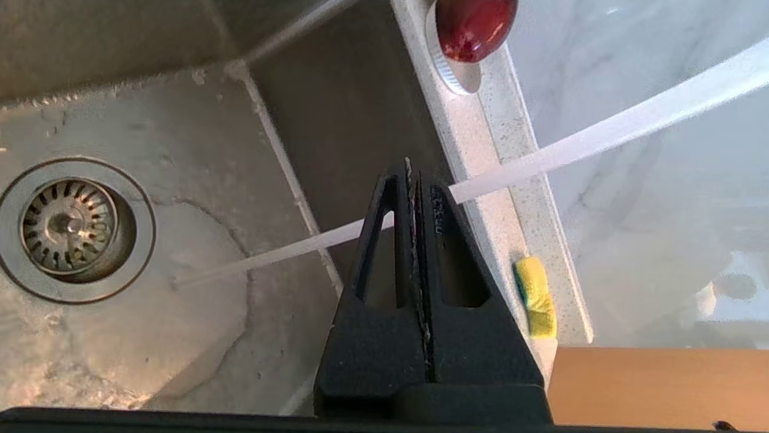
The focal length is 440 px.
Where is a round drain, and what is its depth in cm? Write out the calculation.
Pixel: (73, 228)
Opposite edges: (74, 159), (74, 302)
Size in the image = 302 - 159 = 143 px
Physical size ≈ 12.0 cm
Depth = focal length * physical size / size in the image = 440 * 12.0 / 143 = 36.9 cm
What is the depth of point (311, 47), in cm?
49.2
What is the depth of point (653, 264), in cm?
53.0
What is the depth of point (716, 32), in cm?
42.1
